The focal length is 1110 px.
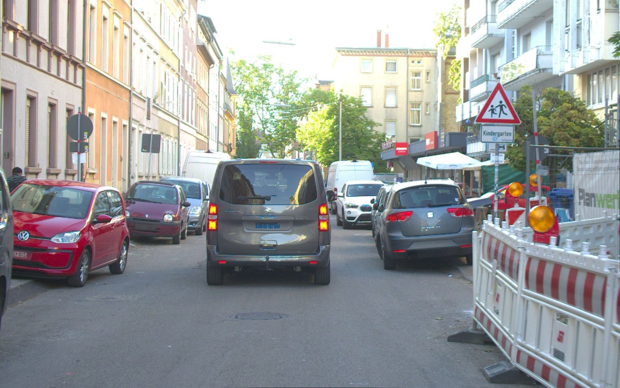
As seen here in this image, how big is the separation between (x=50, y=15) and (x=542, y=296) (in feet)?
72.9

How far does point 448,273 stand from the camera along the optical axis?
1980cm

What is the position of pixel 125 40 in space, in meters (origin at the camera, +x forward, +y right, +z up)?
(41.23, -6.81, 5.54)

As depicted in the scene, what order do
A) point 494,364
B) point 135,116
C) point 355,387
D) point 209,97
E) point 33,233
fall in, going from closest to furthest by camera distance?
point 355,387 < point 494,364 < point 33,233 < point 135,116 < point 209,97

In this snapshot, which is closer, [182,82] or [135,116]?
[135,116]

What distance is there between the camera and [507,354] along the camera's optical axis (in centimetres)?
1029

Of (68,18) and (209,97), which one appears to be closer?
(68,18)

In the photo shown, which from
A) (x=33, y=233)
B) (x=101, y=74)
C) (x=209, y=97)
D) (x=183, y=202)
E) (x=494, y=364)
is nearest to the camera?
(x=494, y=364)

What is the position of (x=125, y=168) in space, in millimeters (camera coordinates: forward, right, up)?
(41345, -6806, 798)

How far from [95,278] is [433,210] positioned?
6.22m

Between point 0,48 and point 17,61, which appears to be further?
point 17,61

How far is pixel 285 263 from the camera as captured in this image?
15.6 m

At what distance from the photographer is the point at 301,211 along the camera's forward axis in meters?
15.7

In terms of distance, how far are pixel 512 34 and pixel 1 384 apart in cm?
4655

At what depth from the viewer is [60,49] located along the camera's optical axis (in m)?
29.1

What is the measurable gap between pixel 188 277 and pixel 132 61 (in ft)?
83.3

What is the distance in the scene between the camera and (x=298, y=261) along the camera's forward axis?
51.1ft

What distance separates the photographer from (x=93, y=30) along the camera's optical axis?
3403 centimetres

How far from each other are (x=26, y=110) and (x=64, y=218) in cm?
1022

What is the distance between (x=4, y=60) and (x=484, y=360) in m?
16.5

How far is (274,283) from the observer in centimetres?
1702

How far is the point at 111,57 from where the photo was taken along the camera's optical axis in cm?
3778

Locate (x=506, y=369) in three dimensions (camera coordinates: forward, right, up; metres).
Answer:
(8.83, 1.58, -1.42)
